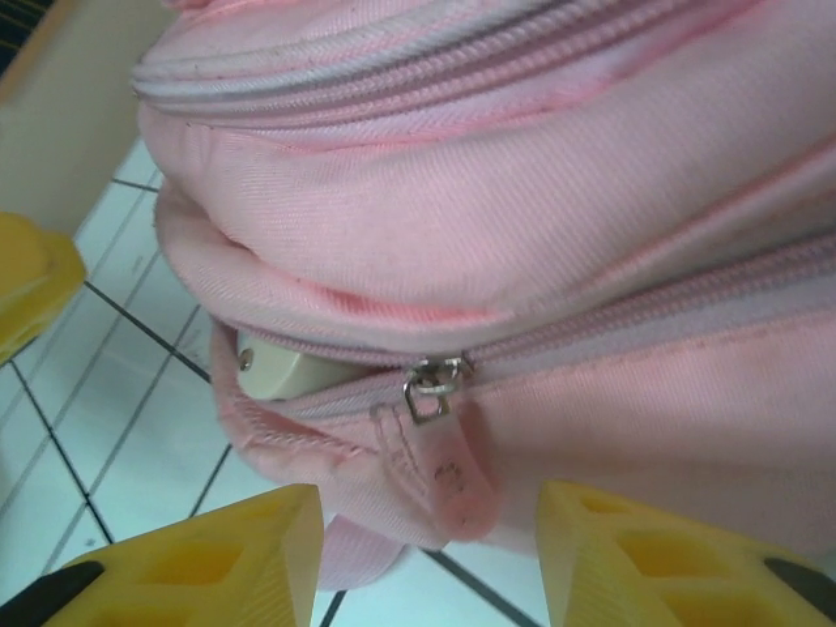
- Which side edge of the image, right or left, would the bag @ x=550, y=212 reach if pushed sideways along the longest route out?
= left
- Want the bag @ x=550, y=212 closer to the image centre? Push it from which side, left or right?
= right
